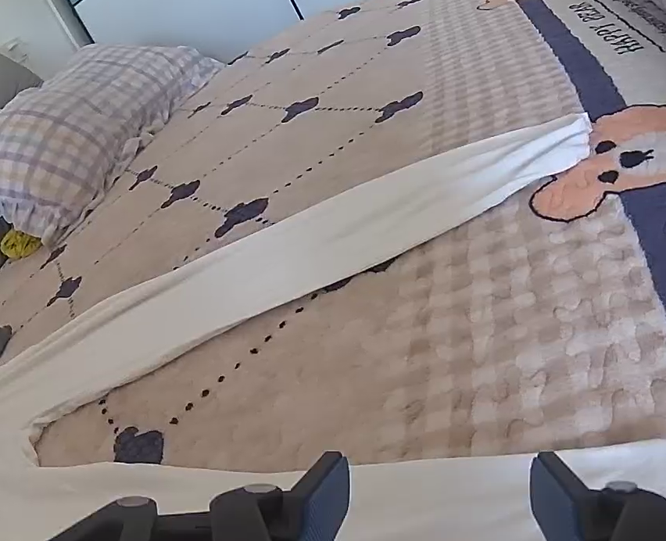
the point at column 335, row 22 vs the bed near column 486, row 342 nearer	bed near column 486, row 342
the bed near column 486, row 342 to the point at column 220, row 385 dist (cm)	18.7
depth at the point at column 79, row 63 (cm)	128.6
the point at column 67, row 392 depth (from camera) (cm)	48.6
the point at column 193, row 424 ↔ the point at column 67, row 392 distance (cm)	19.4
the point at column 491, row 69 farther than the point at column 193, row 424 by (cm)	24.0
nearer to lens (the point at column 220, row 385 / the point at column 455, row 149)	point at column 220, row 385
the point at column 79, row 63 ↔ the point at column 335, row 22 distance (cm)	63.6
